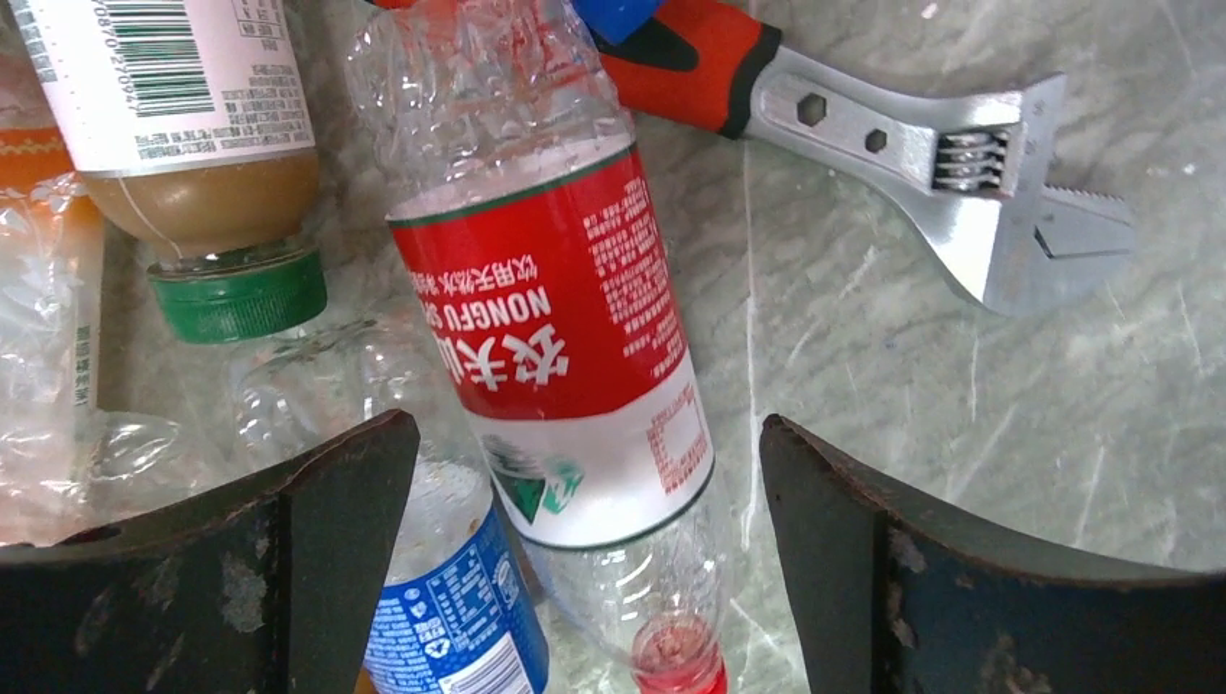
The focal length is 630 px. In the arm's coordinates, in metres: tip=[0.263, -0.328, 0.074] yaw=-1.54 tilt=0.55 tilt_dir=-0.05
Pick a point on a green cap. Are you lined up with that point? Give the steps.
Green cap: pixel (236, 304)
Going straight down, the gripper lands at: (585, 424)
Error right in the image ≈ -0.087 m
Error up in the image ≈ 0.025 m
Image right, in the arm's axes = (cos(yaw), sin(yaw)) = (cos(-1.54), sin(-1.54)) = (0.031, -1.000)
Image up, in the arm's axes = (-sin(yaw), cos(yaw)) = (1.000, 0.031)
Move = error right · image right + error up · image up = -0.087 · (0.031, -1.000) + 0.025 · (1.000, 0.031) = (0.022, 0.088) m
New position = tip + move = (0.263, -0.328) + (0.022, 0.088) = (0.285, -0.240) m
Distance to move = √(0.022² + 0.088²) = 0.091 m
Lined up (within 0.02 m)? 0.091 ≥ 0.02, so no
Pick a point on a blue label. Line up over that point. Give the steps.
Blue label: pixel (457, 636)
Going straight down, the gripper lands at: (585, 424)
Error right in the image ≈ -0.038 m
Error up in the image ≈ -0.075 m
Image right, in the arm's axes = (cos(yaw), sin(yaw)) = (cos(-1.54), sin(-1.54)) = (0.031, -1.000)
Image up, in the arm's axes = (-sin(yaw), cos(yaw)) = (1.000, 0.031)
Move = error right · image right + error up · image up = -0.038 · (0.031, -1.000) + (-0.075) · (1.000, 0.031) = (-0.076, 0.036) m
New position = tip + move = (0.263, -0.328) + (-0.076, 0.036) = (0.187, -0.292) m
Distance to move = √((-0.076)² + 0.036²) = 0.084 m
Already lined up (within 0.02 m)? 0.084 ≥ 0.02, so no
